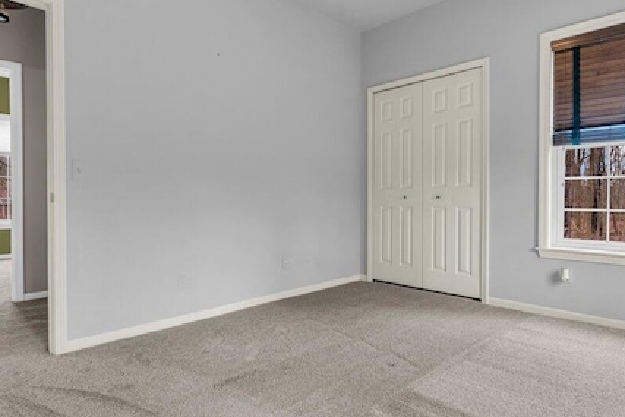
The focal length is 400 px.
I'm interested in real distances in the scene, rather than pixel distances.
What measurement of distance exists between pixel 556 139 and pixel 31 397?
13.0 feet

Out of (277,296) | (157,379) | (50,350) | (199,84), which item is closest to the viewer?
(157,379)

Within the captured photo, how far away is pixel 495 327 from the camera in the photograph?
305cm

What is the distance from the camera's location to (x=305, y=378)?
7.35ft

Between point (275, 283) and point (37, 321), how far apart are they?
1954 millimetres

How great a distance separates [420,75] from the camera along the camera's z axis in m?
4.14

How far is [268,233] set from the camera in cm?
386

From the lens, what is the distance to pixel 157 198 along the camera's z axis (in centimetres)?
310

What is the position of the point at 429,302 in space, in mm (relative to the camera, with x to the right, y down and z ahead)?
(1116, 884, 3784)

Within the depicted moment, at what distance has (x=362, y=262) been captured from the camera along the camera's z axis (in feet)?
15.8

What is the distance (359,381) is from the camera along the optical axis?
219 centimetres

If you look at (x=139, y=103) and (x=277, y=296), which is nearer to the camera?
(x=139, y=103)

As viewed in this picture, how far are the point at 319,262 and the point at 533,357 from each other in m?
2.33

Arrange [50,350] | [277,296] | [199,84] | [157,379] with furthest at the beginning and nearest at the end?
[277,296]
[199,84]
[50,350]
[157,379]

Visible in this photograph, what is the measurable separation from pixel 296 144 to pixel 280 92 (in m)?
0.52

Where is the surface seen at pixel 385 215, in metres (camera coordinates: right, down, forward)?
(0.85, 0.08, 4.58)

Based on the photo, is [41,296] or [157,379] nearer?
[157,379]

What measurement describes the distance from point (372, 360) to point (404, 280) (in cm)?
205

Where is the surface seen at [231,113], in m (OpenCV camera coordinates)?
(-0.69, -0.83, 3.54)

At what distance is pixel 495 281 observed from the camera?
362 cm

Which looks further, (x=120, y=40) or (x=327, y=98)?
(x=327, y=98)

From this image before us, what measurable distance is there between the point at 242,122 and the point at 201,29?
80 centimetres

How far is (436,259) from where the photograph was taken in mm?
4112
